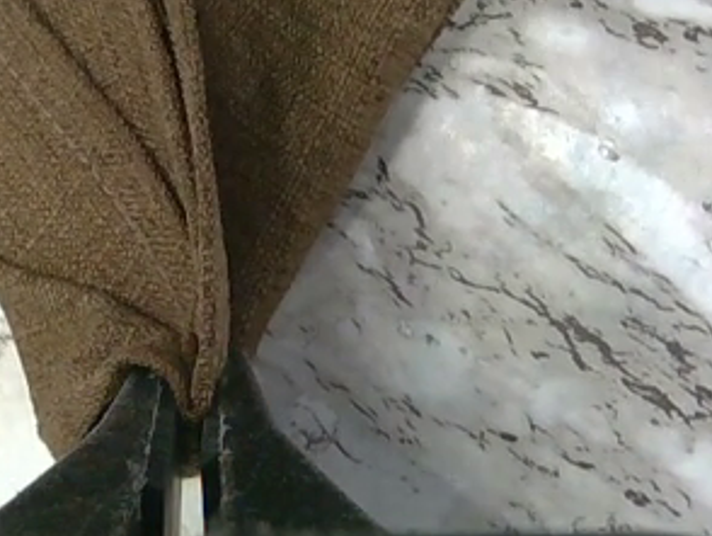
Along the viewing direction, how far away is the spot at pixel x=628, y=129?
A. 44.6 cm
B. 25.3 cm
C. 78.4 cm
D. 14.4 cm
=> D. 14.4 cm
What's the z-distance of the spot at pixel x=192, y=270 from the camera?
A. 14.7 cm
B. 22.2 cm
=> A. 14.7 cm
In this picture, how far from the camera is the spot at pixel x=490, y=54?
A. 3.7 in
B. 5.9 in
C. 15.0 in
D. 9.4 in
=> B. 5.9 in
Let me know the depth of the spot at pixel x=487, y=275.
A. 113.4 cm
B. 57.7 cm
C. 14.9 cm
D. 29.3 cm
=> C. 14.9 cm
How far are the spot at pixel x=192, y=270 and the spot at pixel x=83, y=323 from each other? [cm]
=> 2.2 cm
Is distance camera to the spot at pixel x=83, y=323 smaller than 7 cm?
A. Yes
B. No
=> B. No
